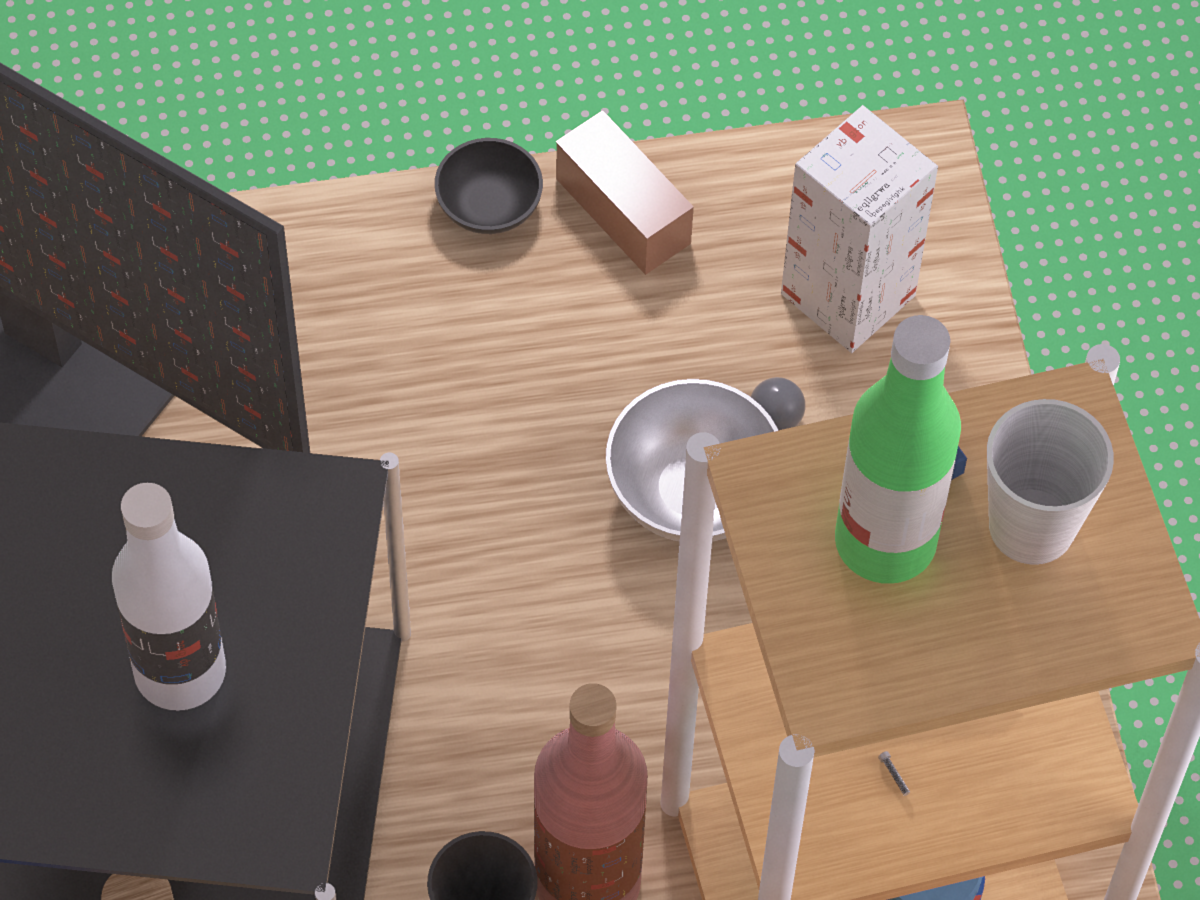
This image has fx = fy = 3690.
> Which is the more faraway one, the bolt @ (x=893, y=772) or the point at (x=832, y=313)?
The point at (x=832, y=313).
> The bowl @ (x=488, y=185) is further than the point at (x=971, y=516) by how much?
0.74 m.
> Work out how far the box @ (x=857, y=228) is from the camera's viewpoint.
2.69 m.
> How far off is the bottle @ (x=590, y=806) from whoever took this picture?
2.43 m.
